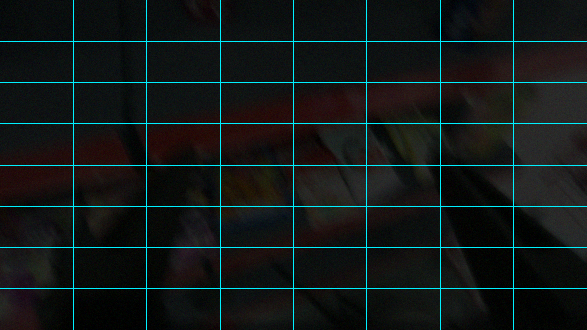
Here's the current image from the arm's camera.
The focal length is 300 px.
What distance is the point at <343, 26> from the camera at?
0.402 metres
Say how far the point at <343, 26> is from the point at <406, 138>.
0.480 metres
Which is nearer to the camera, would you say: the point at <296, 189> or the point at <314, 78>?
The point at <314, 78>
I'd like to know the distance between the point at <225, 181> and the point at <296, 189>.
0.164 metres
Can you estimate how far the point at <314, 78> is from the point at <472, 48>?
0.220 metres
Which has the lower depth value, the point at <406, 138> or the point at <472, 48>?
The point at <472, 48>
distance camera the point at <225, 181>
0.688 metres
